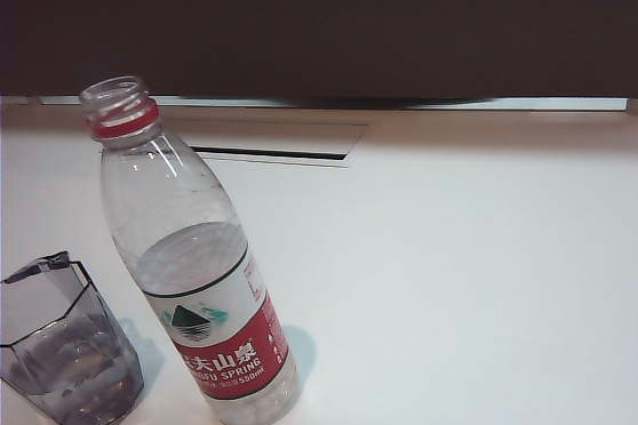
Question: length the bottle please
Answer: 8.9 inches

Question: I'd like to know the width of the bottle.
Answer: 2.3 inches

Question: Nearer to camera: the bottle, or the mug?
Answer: The bottle

